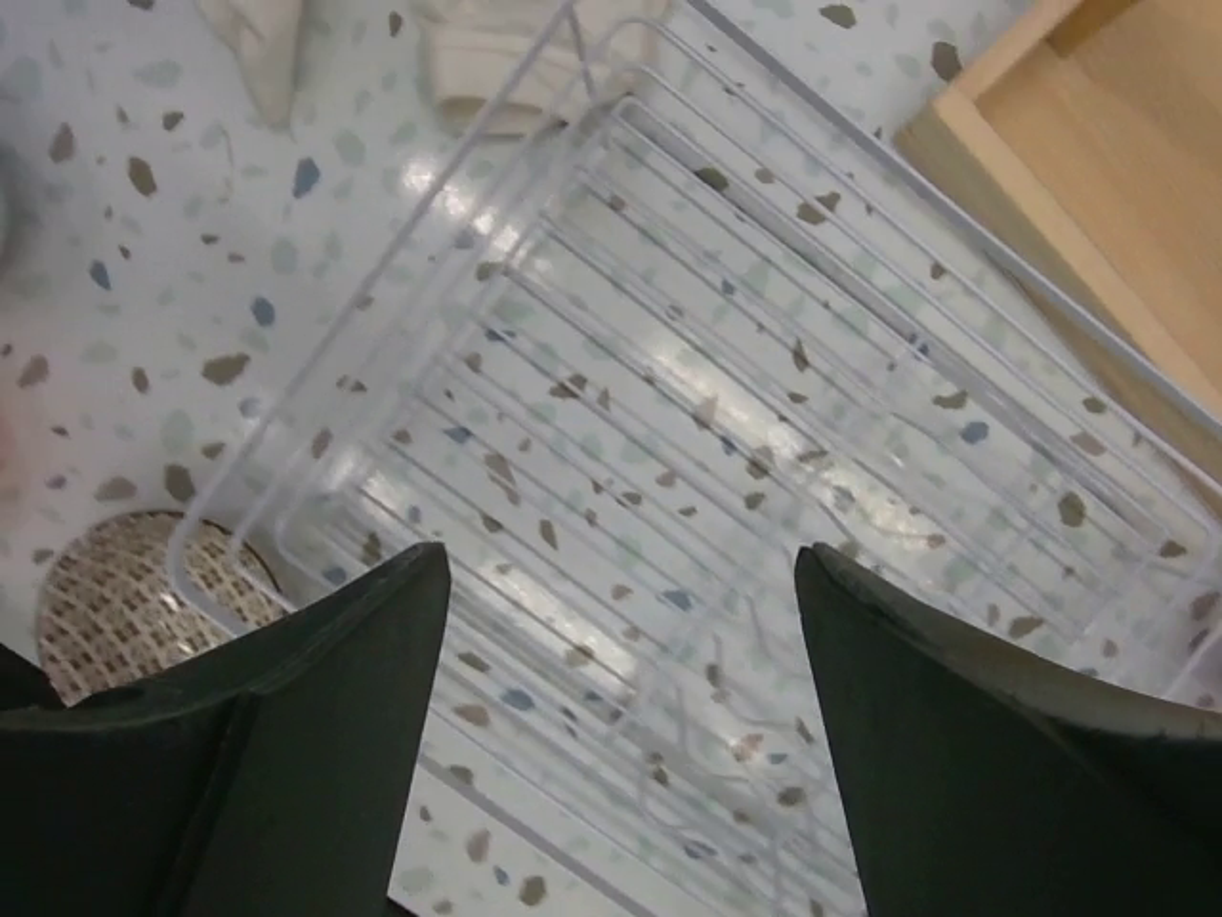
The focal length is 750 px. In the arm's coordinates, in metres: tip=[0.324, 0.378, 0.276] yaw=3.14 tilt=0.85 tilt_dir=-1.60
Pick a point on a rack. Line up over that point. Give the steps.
Rack: at (690, 344)
Where the gripper would land: (609, 488)
Error right in the image ≈ 0.044 m
Error up in the image ≈ 0.078 m
Image right, in the arm's axes = (cos(yaw), sin(yaw)) = (cos(3.14), sin(3.14)) = (-1.000, 0.002)
Image up, in the arm's axes = (-sin(yaw), cos(yaw)) = (-0.002, -1.000)
Move = error right × image right + error up × image up = 0.044 × (-1.000, 0.002) + 0.078 × (-0.002, -1.000) = (-0.044, -0.078) m
Target = tip + move = (0.324, 0.378) + (-0.044, -0.078) = (0.280, 0.300) m
Distance to move = √((-0.044)² + (-0.078)²) = 0.090 m
Lined up before the move (within 0.02 m)? 0.090 ≥ 0.02, so no
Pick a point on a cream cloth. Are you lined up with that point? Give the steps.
Cream cloth: at (478, 39)
Where the gripper would land: (609, 488)
Error right in the image ≈ -0.062 m
Error up in the image ≈ 0.217 m
Image right, in the arm's axes = (cos(yaw), sin(yaw)) = (cos(3.14), sin(3.14)) = (-1.000, 0.002)
Image up, in the arm's axes = (-sin(yaw), cos(yaw)) = (-0.002, -1.000)
Move = error right × image right + error up × image up = -0.062 × (-1.000, 0.002) + 0.217 × (-0.002, -1.000) = (0.062, -0.217) m
Target = tip + move = (0.324, 0.378) + (0.062, -0.217) = (0.386, 0.161) m
Distance to move = √(0.062² + (-0.217)²) = 0.226 m
Lined up (within 0.02 m)? 0.226 ≥ 0.02, so no
